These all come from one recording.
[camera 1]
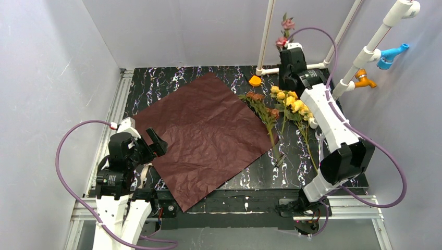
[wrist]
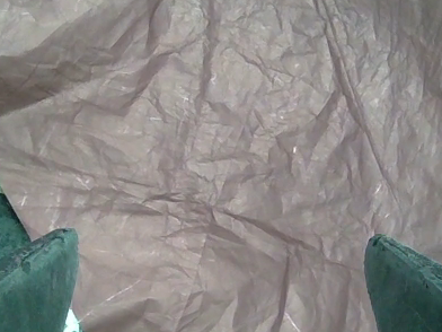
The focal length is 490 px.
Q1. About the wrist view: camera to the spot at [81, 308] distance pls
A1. About 31.2 cm

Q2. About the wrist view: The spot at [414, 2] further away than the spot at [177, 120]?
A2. Yes

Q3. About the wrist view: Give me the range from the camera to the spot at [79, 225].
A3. About 31.3 cm

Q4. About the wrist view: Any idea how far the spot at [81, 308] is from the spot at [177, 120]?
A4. About 14.0 cm

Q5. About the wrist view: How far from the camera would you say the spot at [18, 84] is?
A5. About 30.0 cm

